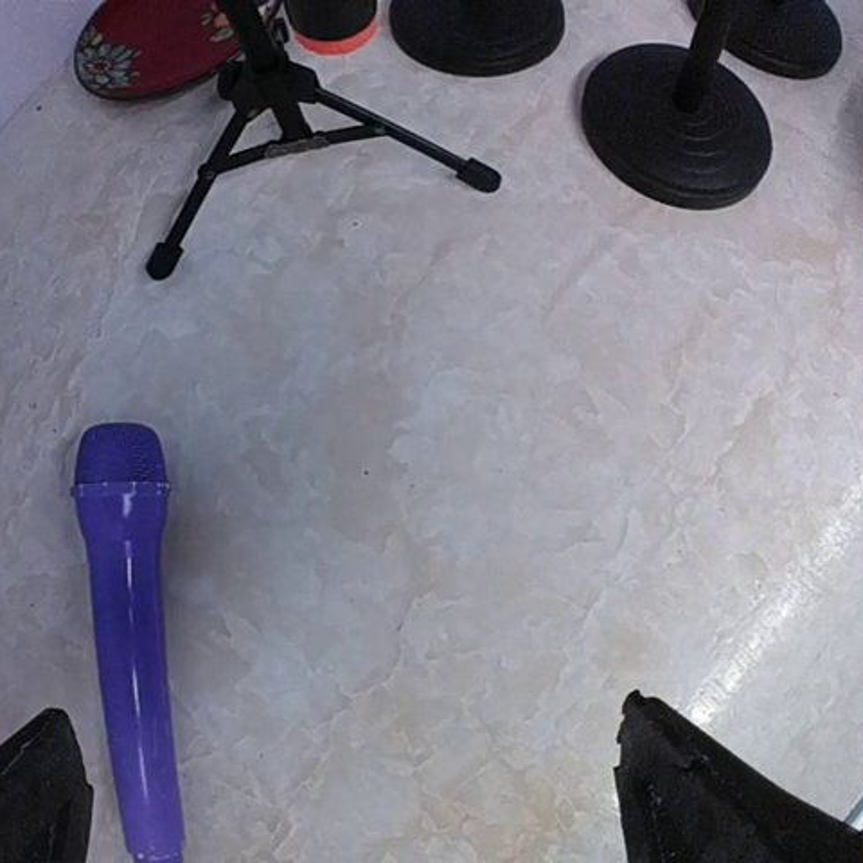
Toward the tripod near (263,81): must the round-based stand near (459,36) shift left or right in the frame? left
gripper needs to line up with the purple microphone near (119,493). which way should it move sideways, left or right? left
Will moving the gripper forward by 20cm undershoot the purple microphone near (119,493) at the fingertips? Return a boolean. false
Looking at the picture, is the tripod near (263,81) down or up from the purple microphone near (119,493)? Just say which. up
